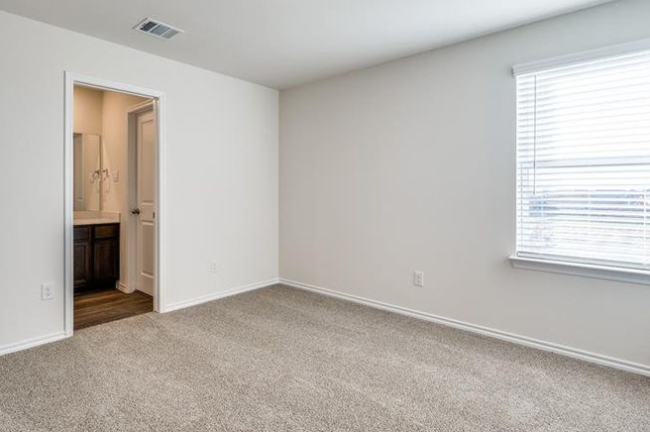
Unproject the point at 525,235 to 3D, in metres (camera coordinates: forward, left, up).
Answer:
(3.29, -1.57, -0.14)

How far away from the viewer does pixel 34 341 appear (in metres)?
2.88

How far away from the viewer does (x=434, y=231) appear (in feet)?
12.3

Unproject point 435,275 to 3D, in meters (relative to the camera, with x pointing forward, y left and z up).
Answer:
(3.76, -0.99, -0.54)

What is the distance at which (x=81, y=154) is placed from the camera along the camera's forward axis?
4.95 metres

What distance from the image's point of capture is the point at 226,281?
4.45 m

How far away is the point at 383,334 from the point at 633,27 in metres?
2.83

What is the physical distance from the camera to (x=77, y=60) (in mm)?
3010

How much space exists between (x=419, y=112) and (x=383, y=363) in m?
2.24

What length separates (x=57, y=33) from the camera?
2.87 metres

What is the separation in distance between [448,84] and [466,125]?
1.34 feet

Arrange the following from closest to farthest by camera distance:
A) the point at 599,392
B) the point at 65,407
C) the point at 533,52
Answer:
1. the point at 65,407
2. the point at 599,392
3. the point at 533,52

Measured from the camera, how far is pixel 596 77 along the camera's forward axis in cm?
290

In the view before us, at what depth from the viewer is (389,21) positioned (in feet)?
9.80

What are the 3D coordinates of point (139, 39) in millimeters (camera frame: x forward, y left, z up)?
(3162, 1601, 1523)

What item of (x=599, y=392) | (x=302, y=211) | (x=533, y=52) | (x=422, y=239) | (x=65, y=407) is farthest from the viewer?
(x=302, y=211)

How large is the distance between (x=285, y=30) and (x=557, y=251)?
2703 millimetres

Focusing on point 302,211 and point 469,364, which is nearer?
point 469,364

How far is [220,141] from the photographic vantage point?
14.1ft

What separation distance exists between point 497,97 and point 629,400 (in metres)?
2.21

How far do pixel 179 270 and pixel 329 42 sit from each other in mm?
2641

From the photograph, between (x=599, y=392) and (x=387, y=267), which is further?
(x=387, y=267)
